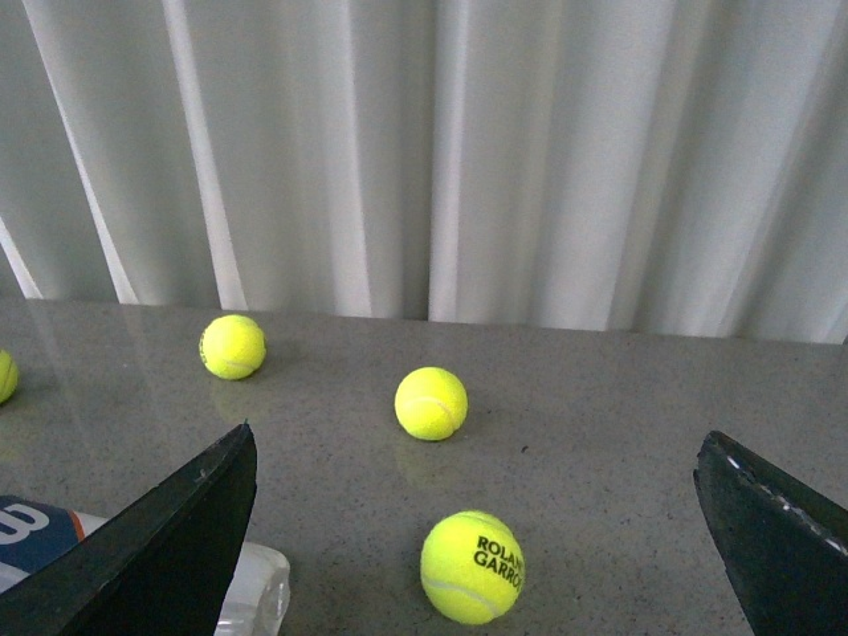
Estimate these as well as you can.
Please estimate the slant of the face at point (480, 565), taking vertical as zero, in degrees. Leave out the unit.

58

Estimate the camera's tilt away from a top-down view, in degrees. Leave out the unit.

60

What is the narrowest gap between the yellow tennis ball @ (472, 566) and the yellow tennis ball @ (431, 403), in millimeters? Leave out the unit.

124

